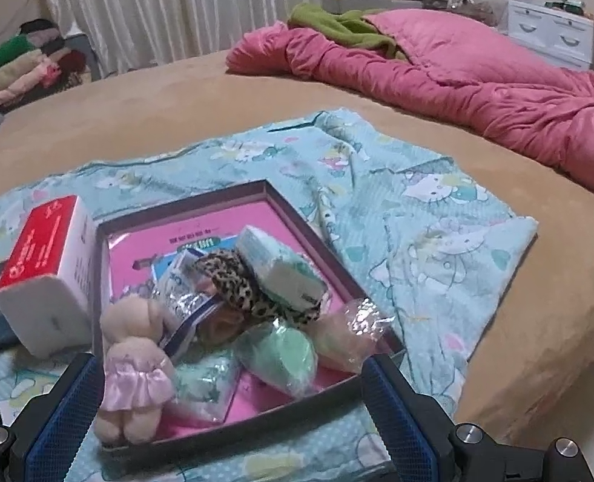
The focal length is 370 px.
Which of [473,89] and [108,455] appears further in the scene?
[473,89]

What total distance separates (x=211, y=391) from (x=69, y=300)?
0.15 meters

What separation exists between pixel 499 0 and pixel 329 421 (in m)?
2.59

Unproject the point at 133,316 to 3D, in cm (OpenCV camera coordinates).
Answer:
(-10.8, 5.0, 22.8)

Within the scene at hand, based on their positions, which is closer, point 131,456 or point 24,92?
point 131,456

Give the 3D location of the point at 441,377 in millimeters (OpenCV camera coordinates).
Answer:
(117, 104, 266)

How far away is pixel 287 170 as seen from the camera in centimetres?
57.0

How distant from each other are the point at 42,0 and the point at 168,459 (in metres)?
3.03

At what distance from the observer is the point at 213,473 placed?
0.21 m

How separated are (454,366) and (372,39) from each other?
0.98m

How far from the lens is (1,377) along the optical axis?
0.858ft

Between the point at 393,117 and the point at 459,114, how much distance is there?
14.5 cm

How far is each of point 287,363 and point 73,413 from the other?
0.16 m

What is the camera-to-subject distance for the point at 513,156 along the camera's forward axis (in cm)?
58.4

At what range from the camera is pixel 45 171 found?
65.0cm

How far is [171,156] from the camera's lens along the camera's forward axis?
2.111 ft

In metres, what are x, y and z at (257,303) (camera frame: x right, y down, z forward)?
(-0.028, 0.045, 0.267)

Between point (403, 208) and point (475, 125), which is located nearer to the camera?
point (403, 208)

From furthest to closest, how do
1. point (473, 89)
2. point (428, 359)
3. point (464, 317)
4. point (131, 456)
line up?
point (473, 89) > point (464, 317) > point (428, 359) > point (131, 456)

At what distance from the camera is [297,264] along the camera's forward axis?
25.7 centimetres

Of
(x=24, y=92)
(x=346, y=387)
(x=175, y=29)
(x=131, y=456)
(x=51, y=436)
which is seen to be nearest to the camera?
(x=51, y=436)

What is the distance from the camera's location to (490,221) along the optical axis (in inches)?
16.63

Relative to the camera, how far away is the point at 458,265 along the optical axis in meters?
0.36
